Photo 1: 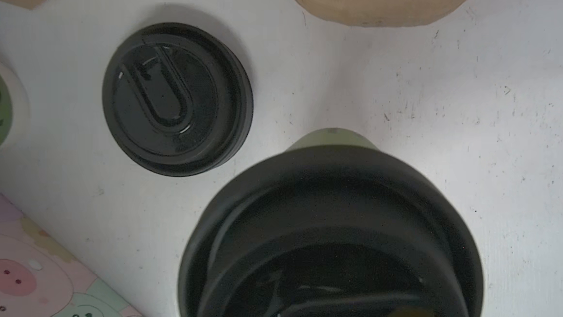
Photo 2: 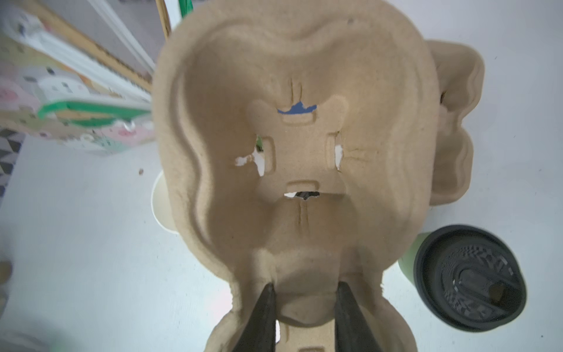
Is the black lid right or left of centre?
right
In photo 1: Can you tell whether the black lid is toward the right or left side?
left
